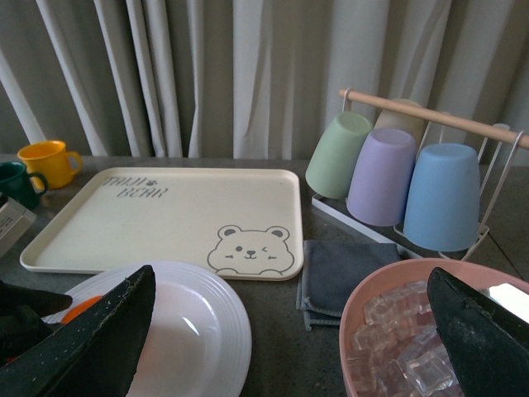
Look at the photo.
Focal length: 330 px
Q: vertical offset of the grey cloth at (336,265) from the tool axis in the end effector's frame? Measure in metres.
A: Down by 0.203 m
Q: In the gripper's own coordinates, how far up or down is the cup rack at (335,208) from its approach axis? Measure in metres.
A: Down by 0.200 m
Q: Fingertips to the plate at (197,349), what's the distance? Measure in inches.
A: 10.5 in
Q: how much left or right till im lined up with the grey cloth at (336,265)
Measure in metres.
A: Right by 0.081 m
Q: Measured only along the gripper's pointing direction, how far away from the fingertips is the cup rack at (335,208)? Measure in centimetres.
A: 37.1 cm
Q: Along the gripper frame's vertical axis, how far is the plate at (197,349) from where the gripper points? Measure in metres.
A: Down by 0.218 m
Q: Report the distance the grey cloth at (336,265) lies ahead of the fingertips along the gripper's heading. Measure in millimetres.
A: 241 mm
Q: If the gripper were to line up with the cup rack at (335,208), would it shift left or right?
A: Right
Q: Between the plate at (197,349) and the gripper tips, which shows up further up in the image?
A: The gripper tips
